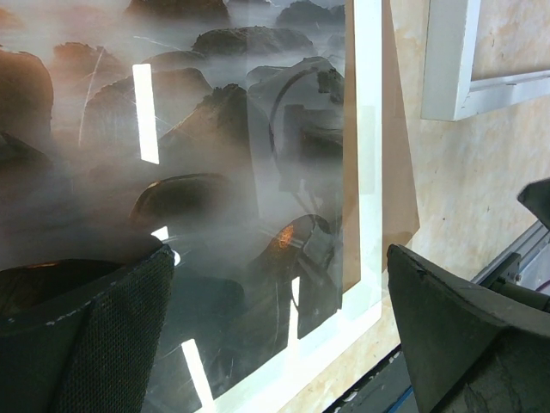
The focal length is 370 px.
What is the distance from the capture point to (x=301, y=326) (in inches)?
8.93

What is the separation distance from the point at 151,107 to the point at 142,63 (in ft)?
0.050

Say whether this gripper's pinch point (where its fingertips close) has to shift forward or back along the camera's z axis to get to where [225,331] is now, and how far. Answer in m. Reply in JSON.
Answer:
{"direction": "forward", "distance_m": 0.037}

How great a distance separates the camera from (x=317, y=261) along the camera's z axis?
0.223 metres

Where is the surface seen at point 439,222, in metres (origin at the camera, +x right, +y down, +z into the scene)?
(0.150, 0.015, 0.336)

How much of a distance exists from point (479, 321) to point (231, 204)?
0.113 metres

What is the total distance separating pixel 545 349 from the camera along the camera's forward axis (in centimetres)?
6.0

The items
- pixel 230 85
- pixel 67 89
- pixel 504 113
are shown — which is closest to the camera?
pixel 67 89

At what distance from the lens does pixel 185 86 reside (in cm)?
14.1

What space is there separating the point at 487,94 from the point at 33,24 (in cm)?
29.0

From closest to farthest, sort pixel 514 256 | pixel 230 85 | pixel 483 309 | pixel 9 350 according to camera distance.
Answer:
pixel 9 350, pixel 483 309, pixel 230 85, pixel 514 256

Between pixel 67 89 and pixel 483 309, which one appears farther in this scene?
pixel 67 89

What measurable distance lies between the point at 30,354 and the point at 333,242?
7.15 inches

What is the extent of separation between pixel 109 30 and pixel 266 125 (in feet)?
0.246

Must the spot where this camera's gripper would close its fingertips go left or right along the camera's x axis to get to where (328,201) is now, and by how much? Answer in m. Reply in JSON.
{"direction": "right", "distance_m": 0.030}

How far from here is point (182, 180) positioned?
150 millimetres

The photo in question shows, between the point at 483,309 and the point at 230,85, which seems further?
the point at 230,85

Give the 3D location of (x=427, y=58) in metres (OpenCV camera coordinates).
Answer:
(0.106, -0.102, 0.254)

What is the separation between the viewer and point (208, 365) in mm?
184

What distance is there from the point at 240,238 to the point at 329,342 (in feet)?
0.403

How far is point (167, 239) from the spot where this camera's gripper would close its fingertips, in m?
0.046

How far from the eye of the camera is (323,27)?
181 millimetres

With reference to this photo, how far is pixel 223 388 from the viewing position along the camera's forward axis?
0.195 m

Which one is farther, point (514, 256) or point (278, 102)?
point (514, 256)

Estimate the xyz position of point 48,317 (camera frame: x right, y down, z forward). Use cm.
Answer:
(-4.8, 2.3, 7.8)

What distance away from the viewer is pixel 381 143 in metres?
0.240

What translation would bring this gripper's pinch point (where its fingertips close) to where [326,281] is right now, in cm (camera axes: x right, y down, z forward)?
(3.1, 2.8, 8.5)
